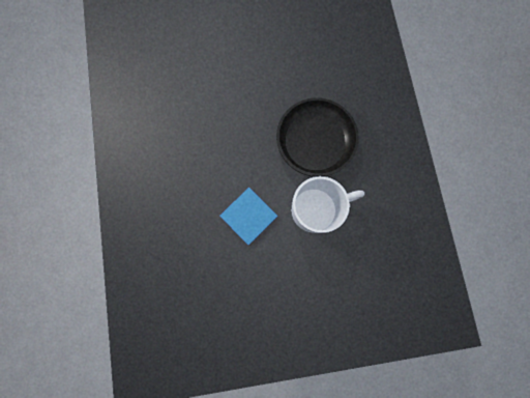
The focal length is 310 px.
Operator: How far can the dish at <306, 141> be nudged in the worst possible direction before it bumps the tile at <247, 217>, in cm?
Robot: 7 centimetres
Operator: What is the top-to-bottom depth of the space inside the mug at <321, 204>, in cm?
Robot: 7 centimetres
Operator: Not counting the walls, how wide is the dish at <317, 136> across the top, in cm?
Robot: 13 centimetres
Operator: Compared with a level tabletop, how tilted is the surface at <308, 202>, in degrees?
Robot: 0 degrees
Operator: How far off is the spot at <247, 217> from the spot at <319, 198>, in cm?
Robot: 13 centimetres
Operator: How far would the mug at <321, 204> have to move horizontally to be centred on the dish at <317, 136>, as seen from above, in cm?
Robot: 12 centimetres
